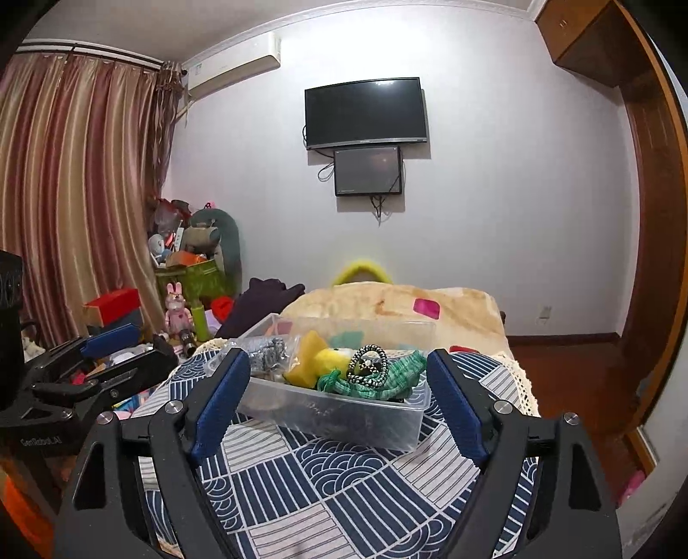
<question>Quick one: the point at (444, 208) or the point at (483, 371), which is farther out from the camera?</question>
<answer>The point at (444, 208) is the farther one.</answer>
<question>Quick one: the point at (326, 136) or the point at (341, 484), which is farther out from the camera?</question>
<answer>The point at (326, 136) is the farther one.</answer>
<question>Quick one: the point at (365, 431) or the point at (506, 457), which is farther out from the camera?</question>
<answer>The point at (365, 431) is the farther one.</answer>
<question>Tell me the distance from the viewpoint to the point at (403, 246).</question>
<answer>It's roughly 154.9 cm from the lens.</answer>
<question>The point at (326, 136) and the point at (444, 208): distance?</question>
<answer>Roughly 81.7 cm.</answer>
